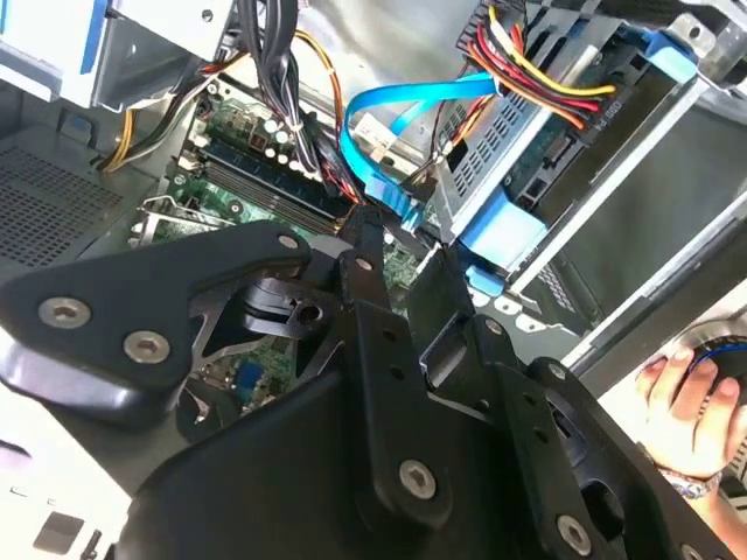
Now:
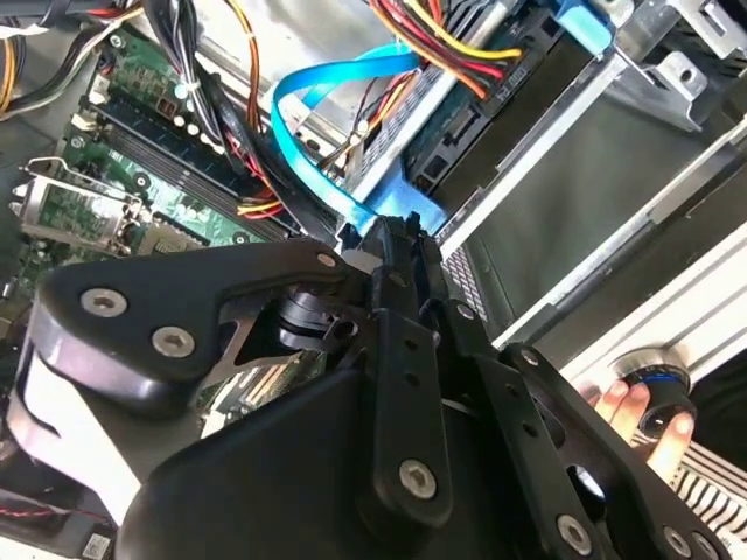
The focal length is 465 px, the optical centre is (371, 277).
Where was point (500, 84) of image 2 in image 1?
[597, 117]
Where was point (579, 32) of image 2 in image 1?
[665, 65]
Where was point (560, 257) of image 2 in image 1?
[639, 249]
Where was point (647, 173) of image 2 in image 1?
[722, 169]
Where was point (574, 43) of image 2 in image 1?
[660, 74]
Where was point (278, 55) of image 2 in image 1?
[352, 83]
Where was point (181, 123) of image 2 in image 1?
[272, 154]
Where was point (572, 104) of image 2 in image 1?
[658, 124]
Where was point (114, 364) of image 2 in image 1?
moved
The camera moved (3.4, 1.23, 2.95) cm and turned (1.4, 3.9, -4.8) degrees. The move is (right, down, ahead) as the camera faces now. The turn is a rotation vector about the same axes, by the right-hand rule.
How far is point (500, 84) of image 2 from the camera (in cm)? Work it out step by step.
Match in image 1: (597, 117)
Lens distortion: small
Without the rotation = (597, 117) rotated by (-1.4, -3.9, 4.8) degrees = (569, 152)
Parallax in x = 569 - 500 = 69 px
Pixels from centre = 569 - 371 = 198 px
Depth = (focal length × move right - pixels from centre × move ahead) / parallax = (465 × 3.4 - 198 × 2.95) / 69 = (1581 - 584.1) / 69 = 996.9 / 69 = 14.4 cm
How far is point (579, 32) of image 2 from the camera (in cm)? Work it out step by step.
Match in image 1: (665, 65)
Lens distortion: small
Without the rotation = (665, 65) rotated by (-1.4, -3.9, 4.8) degrees = (635, 109)
Parallax in y = 109 - 32 = 77 px
Pixels from centre = 109 - 277 = -168 px
Depth = (focal length × move down - pixels from centre × move ahead) / parallax = (465 × 1.23 - (-168) × 2.95) / 77 = (571.95 - (-495.6)) / 77 = 1067.55 / 77 = 13.9 cm
